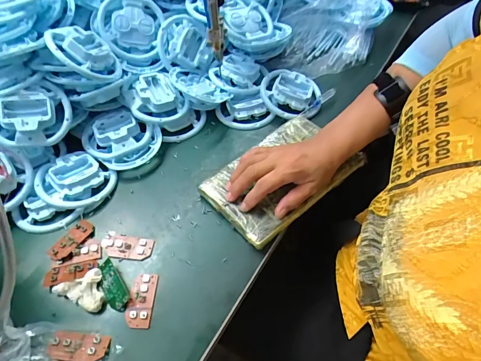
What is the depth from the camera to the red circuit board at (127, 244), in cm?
43.8
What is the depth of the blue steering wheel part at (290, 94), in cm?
57.6
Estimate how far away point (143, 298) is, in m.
0.397
